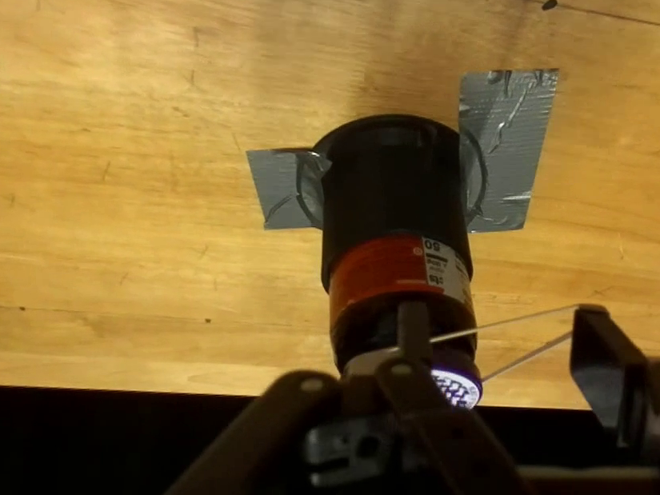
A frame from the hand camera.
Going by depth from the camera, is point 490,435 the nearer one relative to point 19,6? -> Yes.
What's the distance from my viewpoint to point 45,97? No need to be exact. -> It's 312 mm away.
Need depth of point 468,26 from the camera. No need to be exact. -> Somewhere near 267 mm.
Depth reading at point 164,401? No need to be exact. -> Estimated at 704 mm.
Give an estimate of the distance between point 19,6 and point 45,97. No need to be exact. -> Looks like 51 mm.
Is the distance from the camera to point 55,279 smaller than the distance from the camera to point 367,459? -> No.
